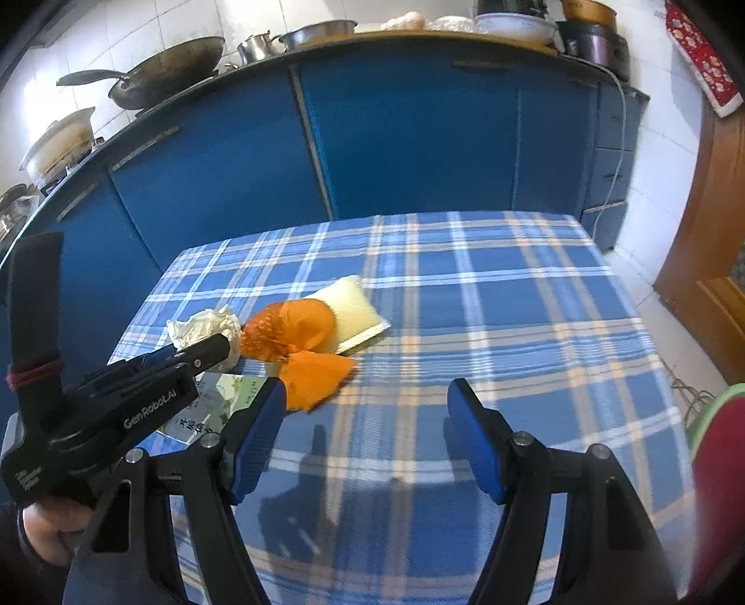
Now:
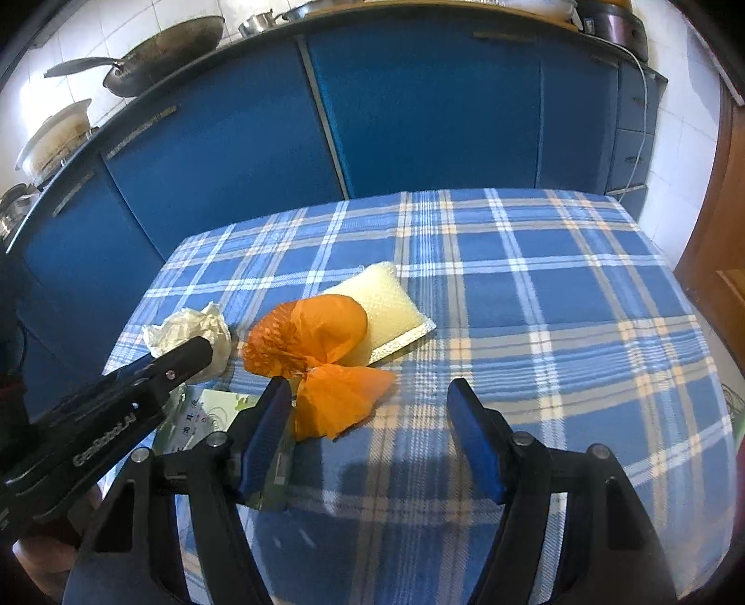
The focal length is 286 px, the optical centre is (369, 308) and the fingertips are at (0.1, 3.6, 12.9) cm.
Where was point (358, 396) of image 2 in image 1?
[327, 377]
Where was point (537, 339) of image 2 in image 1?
[476, 337]
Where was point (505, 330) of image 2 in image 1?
[450, 329]
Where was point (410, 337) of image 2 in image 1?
[369, 334]
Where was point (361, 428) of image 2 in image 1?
[328, 404]
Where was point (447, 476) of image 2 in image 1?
[395, 442]
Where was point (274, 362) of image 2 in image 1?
[265, 347]
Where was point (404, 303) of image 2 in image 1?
[365, 307]
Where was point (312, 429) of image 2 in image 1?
[290, 404]
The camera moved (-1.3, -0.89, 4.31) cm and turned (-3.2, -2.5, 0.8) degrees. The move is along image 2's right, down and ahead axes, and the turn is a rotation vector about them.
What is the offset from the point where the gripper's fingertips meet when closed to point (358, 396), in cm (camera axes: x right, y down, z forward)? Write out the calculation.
In image 1: (327, 377)
Lens distortion: small
With the camera's turn undone = (327, 377) rotated by (3.2, 2.5, -0.8) degrees = (341, 360)
Shift in y = 360 − 396 = -36 px
Pixels from centre = 360 − 308 = 52 px
Depth = (focal length × move down − pixels from centre × move ahead) ÷ shift = (286 × (-0.89) − 52 × 4.31) ÷ (-36) = (-254.54 − 224.12) ÷ (-36) = -478.66 ÷ (-36) = 13.3 cm
Right of the camera = (x − centre x) × depth ÷ focal length = (358 − 369) × 13.3 ÷ 286 = -0.5 cm
Down from the camera = (y − centre y) × depth ÷ focal length = (396 − 308) × 13.3 ÷ 286 = 4.1 cm
Offset = (right, down, depth) − fingertips = (-0.5, 4.1, 13.3) − (0.1, 3.6, 12.9) = (-0.6, 0.5, 0.4) cm
Would the fingertips close on that exact spot? yes
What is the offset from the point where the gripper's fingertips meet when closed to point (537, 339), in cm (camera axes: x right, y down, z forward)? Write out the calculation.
In image 1: (476, 337)
Lens distortion: too large to triangulate
Depth ≈ 14.3 cm
Right of the camera ≈ 9.6 cm
Down from the camera ≈ 1.8 cm
Offset = (right, down, depth) − fingertips = (9.6, 1.8, 14.3) − (0.1, 3.6, 12.9) = (9.5, -1.8, 1.4) cm
Would the fingertips close on that exact spot? no
